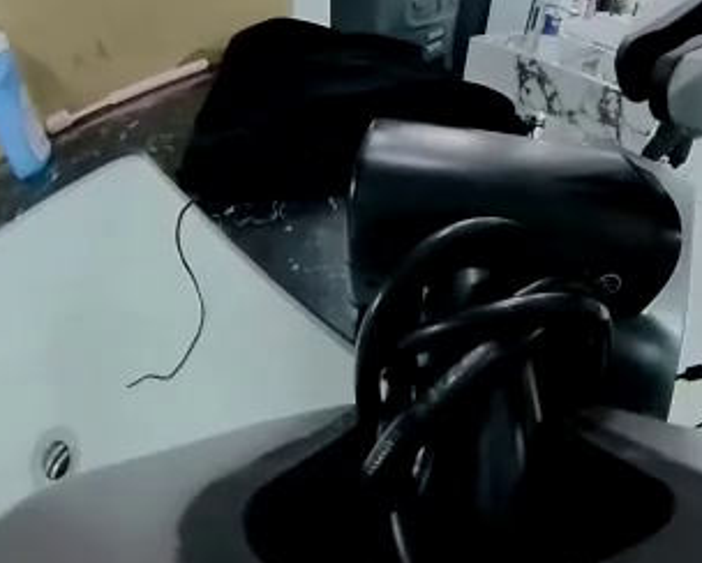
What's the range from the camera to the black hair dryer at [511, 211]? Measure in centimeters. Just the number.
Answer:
10.2
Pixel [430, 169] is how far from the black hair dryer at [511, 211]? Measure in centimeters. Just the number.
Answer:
3.0
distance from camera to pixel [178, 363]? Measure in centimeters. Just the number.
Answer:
15.3
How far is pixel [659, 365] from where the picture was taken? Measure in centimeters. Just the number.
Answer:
11.0
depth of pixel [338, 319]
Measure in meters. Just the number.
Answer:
0.147
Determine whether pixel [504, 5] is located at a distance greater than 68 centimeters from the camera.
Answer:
yes
